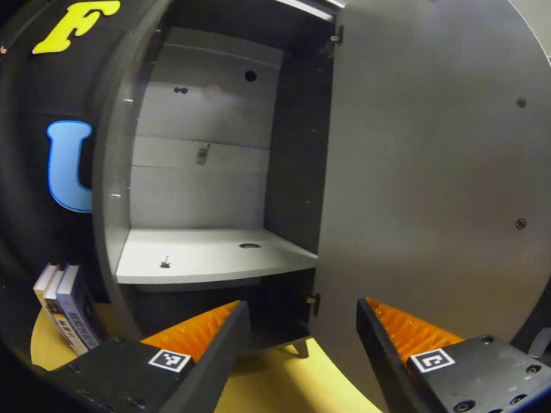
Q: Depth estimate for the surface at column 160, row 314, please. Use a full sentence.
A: In camera coordinates, the surface at column 160, row 314 has a depth of 0.458 m.
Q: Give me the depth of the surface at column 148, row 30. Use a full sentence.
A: The z-distance from the camera to the surface at column 148, row 30 is 0.228 m.
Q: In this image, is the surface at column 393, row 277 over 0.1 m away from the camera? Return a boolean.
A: true
